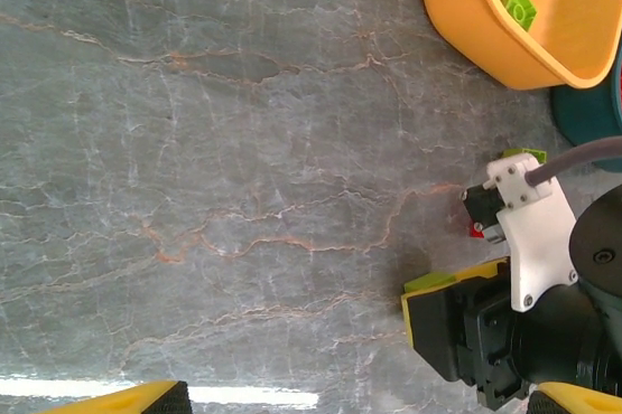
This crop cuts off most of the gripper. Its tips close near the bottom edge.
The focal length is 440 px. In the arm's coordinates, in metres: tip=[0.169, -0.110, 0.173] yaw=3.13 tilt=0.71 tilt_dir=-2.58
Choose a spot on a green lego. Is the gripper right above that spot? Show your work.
Green lego: pixel (519, 6)
Where the gripper would land: (175, 285)
Gap right in the picture ~ 0.264 m
Gap up in the picture ~ 0.194 m
Picture right, in the arm's axes = (cos(yaw), sin(yaw)) = (cos(3.13), sin(3.13)) = (-1.000, 0.012)
Picture up, in the arm's axes = (-sin(yaw), cos(yaw)) = (-0.012, -1.000)
Move = gap right * picture right + gap up * picture up = 0.264 * (-1.000, 0.012) + 0.194 * (-0.012, -1.000) = (-0.266, -0.191) m
Goal = tip + move = (0.169, -0.110) + (-0.266, -0.191) = (-0.097, -0.301) m
Distance to move = sqrt((-0.266)**2 + (-0.191)**2) = 0.327 m
Lined up (within 0.02 m)? 0.327 >= 0.02, so no
